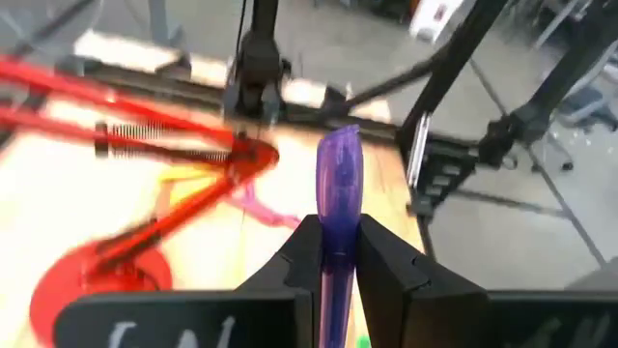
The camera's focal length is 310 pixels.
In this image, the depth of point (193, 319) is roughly 0.04 m.
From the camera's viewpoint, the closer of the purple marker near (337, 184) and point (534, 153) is the purple marker near (337, 184).
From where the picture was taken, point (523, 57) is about 4.03 m away.
